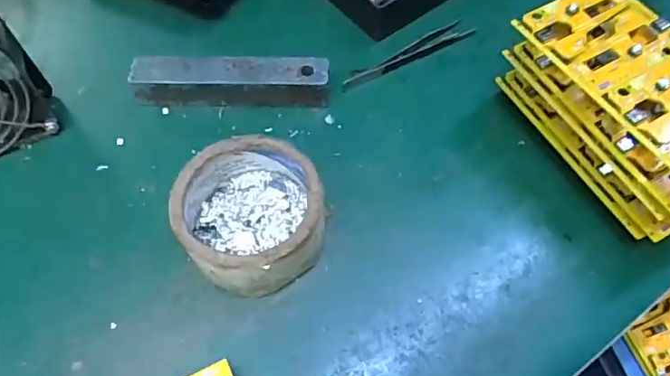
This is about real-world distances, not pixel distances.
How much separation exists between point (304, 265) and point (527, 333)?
0.134 m

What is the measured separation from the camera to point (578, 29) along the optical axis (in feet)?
1.025

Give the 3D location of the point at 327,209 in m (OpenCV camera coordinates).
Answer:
(-0.005, 0.014, 0.337)

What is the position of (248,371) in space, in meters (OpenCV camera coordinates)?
(-0.048, 0.103, 0.291)

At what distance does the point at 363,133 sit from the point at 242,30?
13.7 centimetres

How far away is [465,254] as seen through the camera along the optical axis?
32.2 centimetres

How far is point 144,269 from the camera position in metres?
0.319

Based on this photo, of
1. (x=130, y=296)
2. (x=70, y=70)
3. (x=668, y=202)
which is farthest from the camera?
(x=70, y=70)

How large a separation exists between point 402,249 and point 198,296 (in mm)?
126

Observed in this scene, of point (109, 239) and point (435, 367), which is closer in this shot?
point (435, 367)

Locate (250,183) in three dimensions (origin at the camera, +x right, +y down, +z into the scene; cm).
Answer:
(-5.5, -0.3, 33.9)

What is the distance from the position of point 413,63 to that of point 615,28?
0.138 m

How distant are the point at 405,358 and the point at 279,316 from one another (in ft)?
0.249

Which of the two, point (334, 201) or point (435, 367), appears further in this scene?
point (334, 201)

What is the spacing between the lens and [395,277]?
0.315 m

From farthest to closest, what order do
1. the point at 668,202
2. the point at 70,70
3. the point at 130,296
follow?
the point at 70,70 → the point at 130,296 → the point at 668,202

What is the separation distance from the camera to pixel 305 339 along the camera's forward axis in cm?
29.9

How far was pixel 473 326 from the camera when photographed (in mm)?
301

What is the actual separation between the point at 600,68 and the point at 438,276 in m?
0.152

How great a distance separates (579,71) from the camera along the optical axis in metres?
0.293

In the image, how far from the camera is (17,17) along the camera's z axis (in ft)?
1.444

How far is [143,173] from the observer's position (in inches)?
13.95
